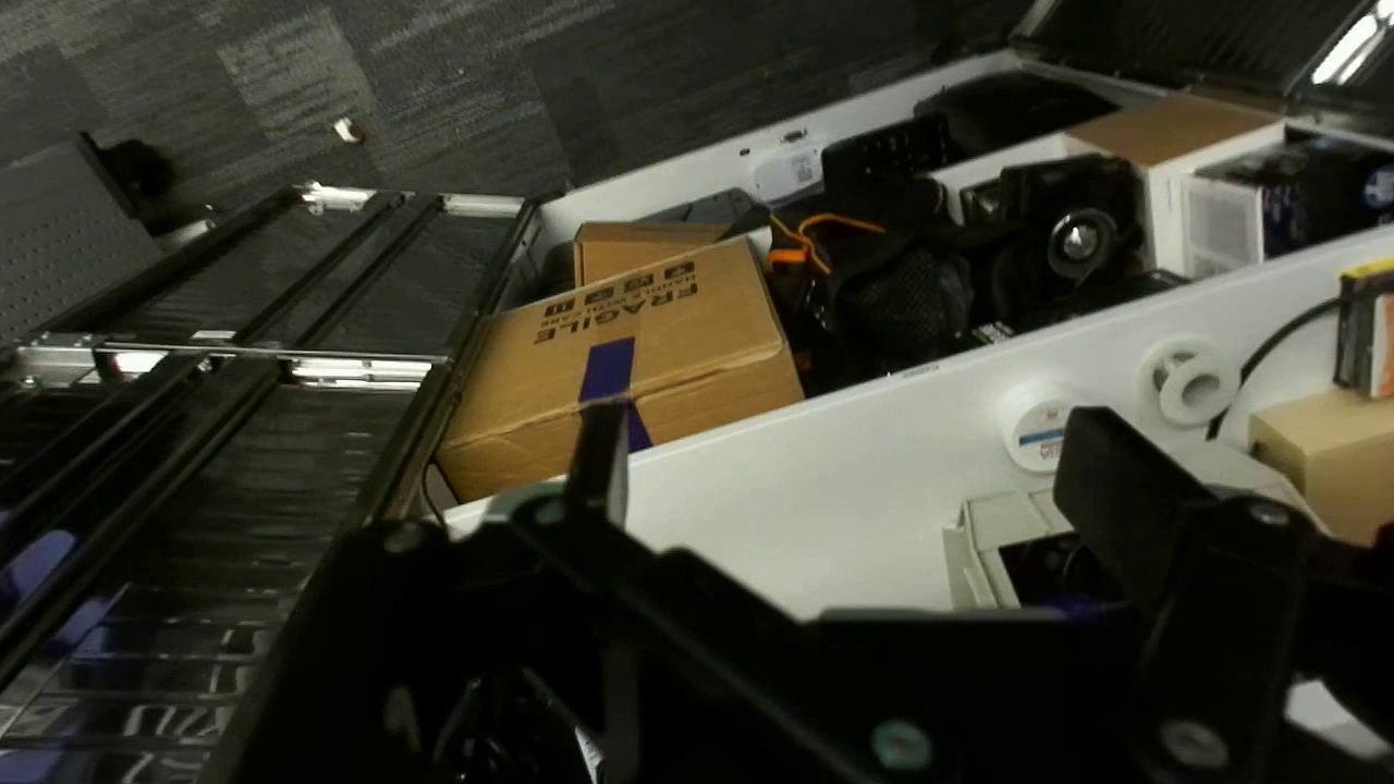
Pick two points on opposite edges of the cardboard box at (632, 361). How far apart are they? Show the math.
Real span: about 31.6 cm
Opposite edges: (454, 417), (775, 317)
Span in pixels = sqrt((775 - 454)^2 + (417 - 317)^2) = 336 px
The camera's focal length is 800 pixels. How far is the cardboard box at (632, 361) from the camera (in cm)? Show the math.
Depth = focal length * real span / span in pixels = 800 * 31.6 / 336 = 75.2 cm
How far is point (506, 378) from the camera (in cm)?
79.6
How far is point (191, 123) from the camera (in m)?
1.438
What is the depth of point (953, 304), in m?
0.766
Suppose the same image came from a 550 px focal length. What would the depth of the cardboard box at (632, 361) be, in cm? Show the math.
Depth = focal length * real span / span in pixels = 550 * 31.6 / 336 = 51.7 cm
